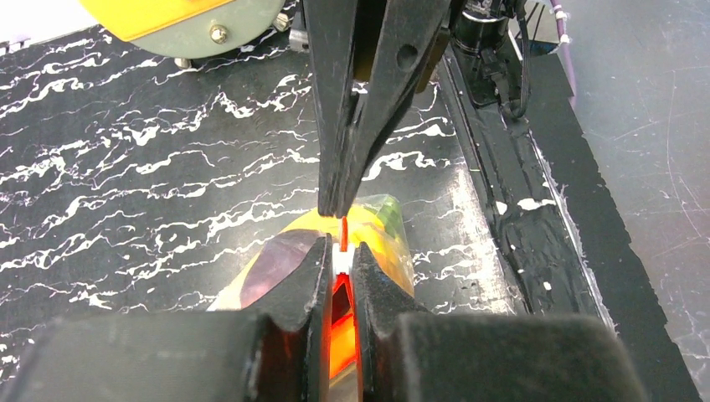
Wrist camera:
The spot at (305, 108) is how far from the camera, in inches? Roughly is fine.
About 19 inches.

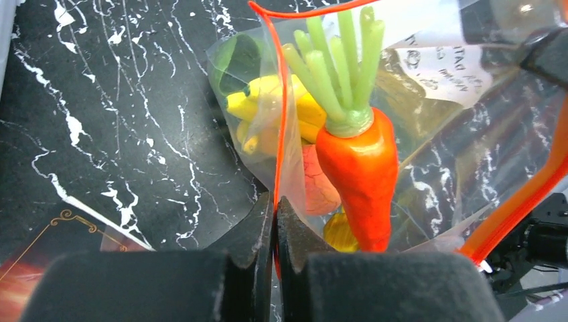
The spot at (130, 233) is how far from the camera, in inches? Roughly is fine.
About 11 inches.

